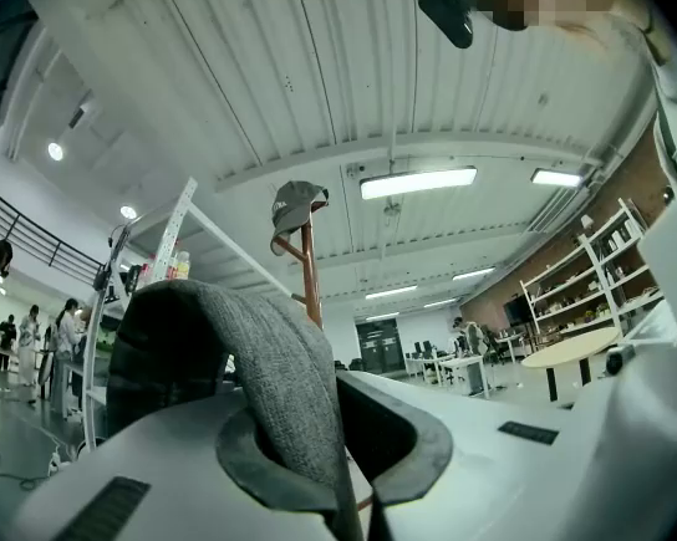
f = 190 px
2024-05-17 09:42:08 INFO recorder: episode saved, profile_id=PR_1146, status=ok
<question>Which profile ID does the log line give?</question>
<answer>PR_1146</answer>
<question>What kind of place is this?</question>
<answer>A large indoor workshop or office</answer>
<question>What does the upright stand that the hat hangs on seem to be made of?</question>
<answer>It seems to be made of reddish-brown wood.</answer>
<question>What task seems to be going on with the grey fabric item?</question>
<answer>Handling it with the gripper, perhaps at the stand</answer>
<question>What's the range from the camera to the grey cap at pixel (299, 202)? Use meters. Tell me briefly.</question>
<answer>Roughly 0.46 metres from the viewpoint.</answer>
